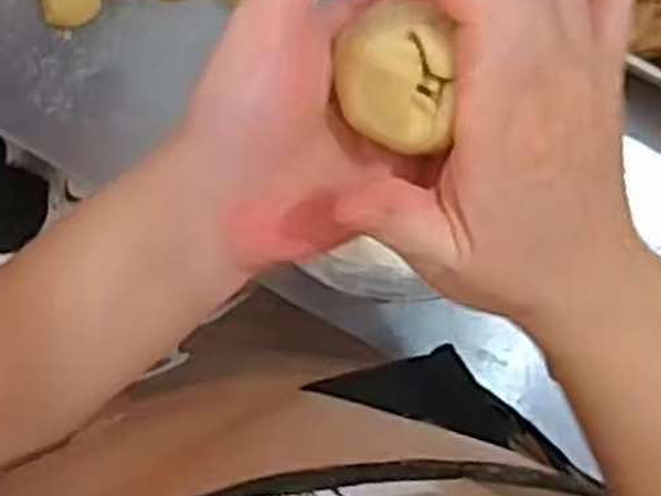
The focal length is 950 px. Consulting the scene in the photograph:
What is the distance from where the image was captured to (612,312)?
0.344 m

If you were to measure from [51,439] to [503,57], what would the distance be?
20.2 centimetres

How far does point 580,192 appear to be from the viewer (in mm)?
330

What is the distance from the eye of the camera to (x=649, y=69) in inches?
21.92

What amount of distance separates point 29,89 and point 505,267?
0.404m

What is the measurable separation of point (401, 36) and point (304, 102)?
40 millimetres

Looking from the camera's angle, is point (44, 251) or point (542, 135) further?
point (44, 251)

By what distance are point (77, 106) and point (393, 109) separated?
35.8 cm

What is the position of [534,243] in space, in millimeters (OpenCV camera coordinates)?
(66, -2, 324)

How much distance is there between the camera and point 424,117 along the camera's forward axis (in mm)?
313

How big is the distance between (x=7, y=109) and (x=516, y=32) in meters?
0.419

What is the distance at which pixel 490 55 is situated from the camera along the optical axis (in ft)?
0.975

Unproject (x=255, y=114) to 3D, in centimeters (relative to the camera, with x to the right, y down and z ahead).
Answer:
(-2.5, -4.5, 31.4)

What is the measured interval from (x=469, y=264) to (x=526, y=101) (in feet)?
0.184

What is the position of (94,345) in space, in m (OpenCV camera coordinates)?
(-0.084, 0.035, 0.332)

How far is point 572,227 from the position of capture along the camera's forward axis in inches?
13.10

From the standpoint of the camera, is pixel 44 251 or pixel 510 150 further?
pixel 44 251

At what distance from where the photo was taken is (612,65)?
34.0cm

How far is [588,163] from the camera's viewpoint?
0.329 metres

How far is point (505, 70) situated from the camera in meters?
0.299
